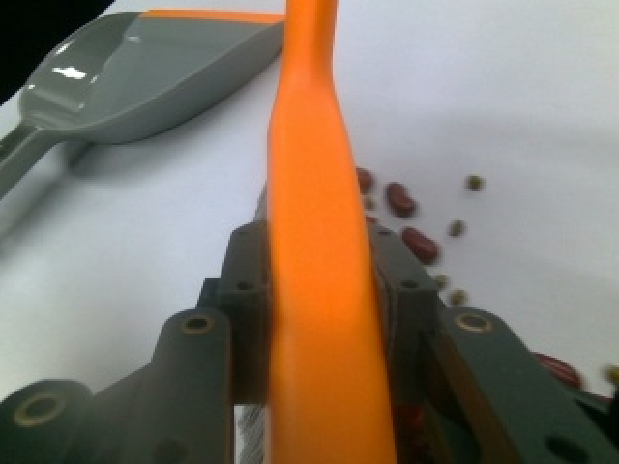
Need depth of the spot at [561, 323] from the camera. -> 0.123 meters
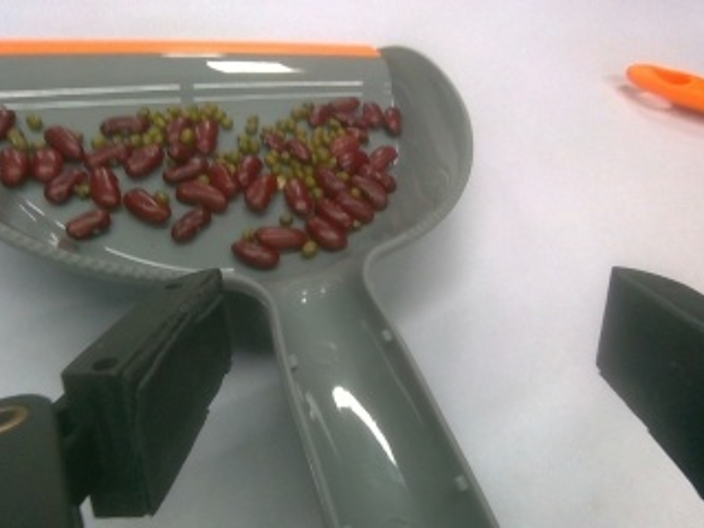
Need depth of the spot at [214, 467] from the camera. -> 0.118 meters
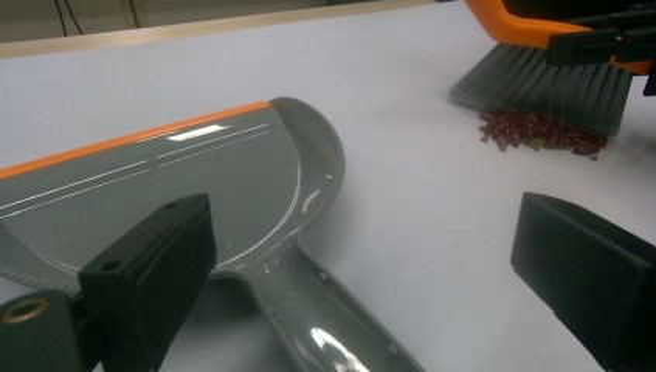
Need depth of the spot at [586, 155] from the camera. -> 0.271 meters
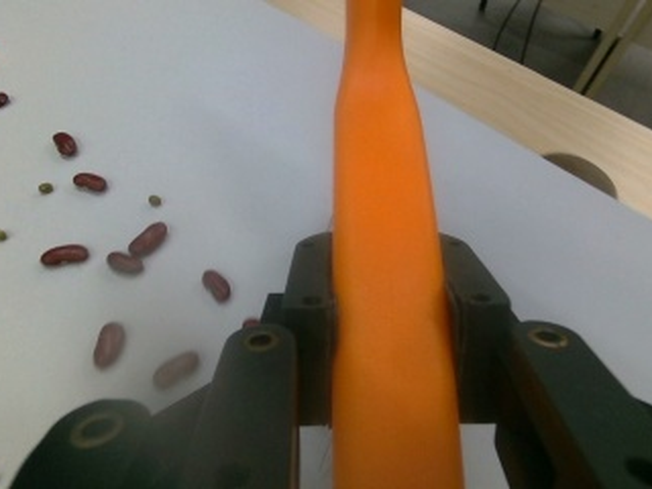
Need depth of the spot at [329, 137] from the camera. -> 0.227 meters
